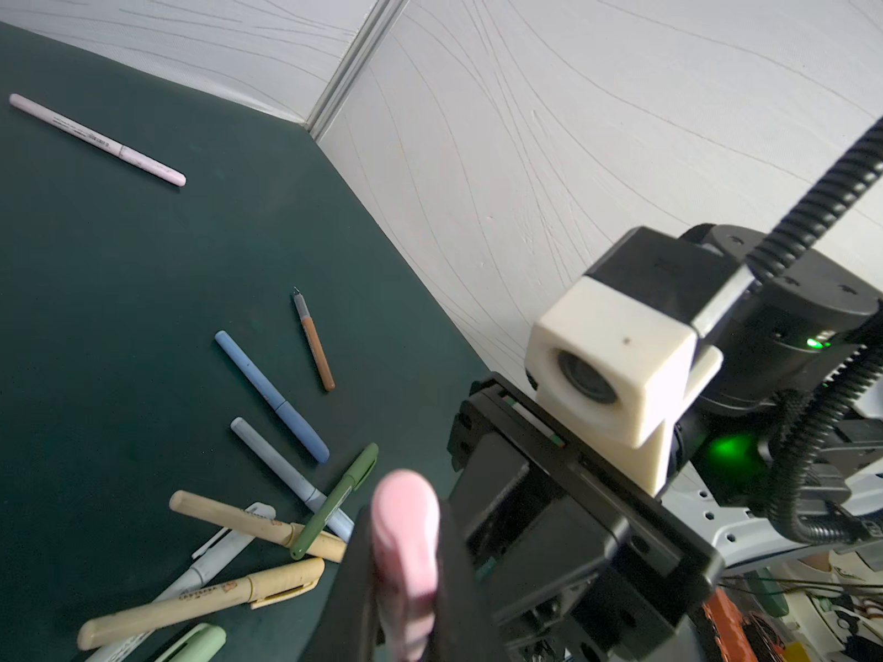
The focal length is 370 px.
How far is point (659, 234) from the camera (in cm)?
10.0
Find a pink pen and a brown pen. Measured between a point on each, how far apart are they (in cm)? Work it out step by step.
Pink pen: pixel (403, 500), depth ≈ 7.3 cm
Brown pen: pixel (297, 295), depth ≈ 42.0 cm
Gap in the image plane ≈ 12.6 cm
Depth gap = 42.0 - 7.3 = 34.7 cm
Total distance = sqrt(gap in the image plane^2 + depth gap^2) = sqrt(12.6^2 + 34.7^2) = 36.9 cm
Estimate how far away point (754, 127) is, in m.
0.489
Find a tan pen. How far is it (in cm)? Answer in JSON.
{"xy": [267, 587], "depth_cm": 22.5}
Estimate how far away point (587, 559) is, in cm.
11.7
